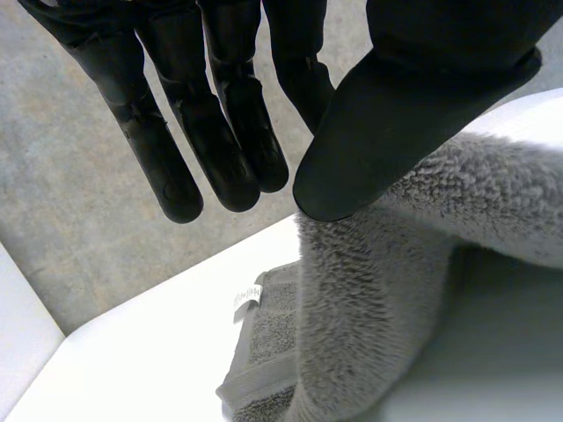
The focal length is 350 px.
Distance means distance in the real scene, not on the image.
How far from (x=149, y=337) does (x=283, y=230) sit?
1.046 feet

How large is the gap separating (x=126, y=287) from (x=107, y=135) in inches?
12.22

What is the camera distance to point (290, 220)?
74.9cm

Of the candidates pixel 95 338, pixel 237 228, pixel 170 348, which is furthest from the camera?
pixel 237 228

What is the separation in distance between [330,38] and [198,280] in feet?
1.950

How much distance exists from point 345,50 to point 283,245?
0.482m

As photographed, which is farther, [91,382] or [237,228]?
[237,228]

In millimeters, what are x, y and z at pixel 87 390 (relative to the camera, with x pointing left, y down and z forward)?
(239, 217, 420)

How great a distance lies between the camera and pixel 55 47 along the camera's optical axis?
0.637 metres

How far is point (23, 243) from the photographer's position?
0.660 metres

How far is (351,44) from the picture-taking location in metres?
0.784

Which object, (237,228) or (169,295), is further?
(237,228)

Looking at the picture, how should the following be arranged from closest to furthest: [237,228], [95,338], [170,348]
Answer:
[170,348] < [95,338] < [237,228]

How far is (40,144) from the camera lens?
64.8 centimetres

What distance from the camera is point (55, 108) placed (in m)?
0.648

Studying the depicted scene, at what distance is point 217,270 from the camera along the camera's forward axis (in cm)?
64.7

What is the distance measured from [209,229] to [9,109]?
429mm

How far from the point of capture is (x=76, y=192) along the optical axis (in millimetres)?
673

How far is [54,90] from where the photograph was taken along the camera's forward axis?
64.4 cm

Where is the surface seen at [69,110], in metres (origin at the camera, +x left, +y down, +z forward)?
(0.407, -0.198, 0.654)

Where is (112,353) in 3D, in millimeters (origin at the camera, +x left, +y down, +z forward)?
(244, 201, 492)

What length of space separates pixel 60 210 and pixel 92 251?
0.099 metres
